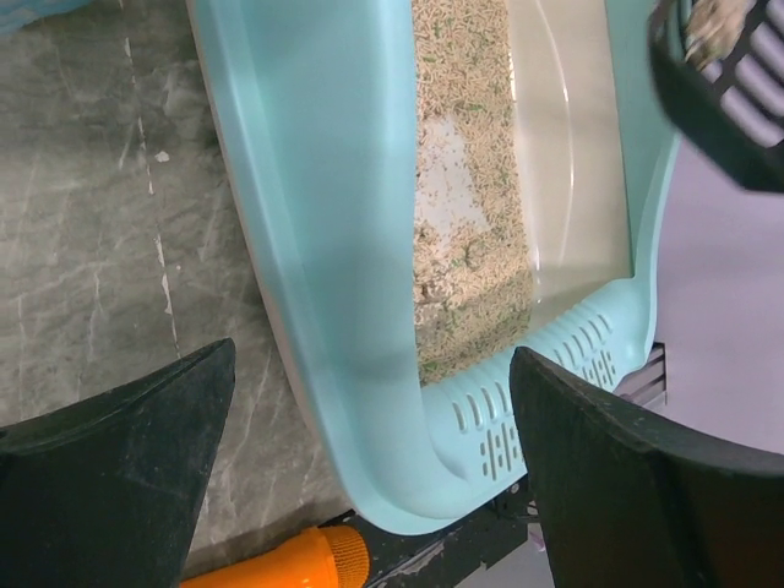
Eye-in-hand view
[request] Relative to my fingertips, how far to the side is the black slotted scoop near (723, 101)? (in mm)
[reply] Estimate: 130 mm right.
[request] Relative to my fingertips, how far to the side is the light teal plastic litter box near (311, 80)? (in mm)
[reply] Estimate: 22 mm left.
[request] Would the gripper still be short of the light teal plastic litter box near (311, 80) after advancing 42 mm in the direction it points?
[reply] Yes.
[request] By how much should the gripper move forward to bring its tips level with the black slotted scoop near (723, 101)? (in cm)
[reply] Approximately 9 cm.
